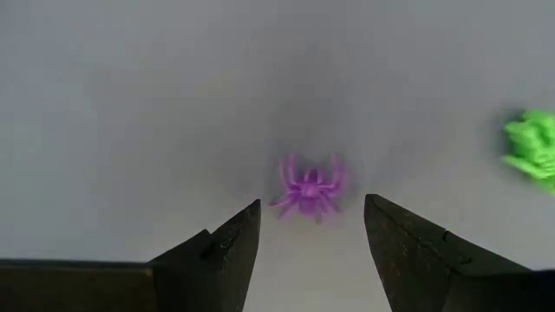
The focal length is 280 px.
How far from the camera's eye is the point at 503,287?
0.154 ft

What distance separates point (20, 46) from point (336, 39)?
0.100m

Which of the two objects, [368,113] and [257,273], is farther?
[257,273]

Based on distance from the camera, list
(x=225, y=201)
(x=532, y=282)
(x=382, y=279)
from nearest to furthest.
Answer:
1. (x=532, y=282)
2. (x=382, y=279)
3. (x=225, y=201)

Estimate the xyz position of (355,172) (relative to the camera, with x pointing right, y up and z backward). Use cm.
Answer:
(3.0, -0.5, -11.0)

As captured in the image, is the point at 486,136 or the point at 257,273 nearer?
the point at 486,136

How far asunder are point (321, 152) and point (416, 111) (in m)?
0.038

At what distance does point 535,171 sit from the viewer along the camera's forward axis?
10.0 centimetres

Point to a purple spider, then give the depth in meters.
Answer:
[310, 188], 0.111 meters

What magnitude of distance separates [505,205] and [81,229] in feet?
0.587

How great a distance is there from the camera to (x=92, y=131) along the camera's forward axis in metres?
0.098

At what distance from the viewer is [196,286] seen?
4.6cm

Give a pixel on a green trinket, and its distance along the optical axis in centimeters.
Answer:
(530,145), 9.7 centimeters

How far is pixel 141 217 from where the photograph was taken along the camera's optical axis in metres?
0.113

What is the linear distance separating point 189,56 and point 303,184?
0.200 feet

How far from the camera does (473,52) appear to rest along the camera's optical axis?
0.095m

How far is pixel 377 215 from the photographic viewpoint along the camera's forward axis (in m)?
0.092

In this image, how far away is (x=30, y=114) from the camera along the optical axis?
95 mm

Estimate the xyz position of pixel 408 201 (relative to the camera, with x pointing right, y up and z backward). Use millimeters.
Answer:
(54, -18, -117)
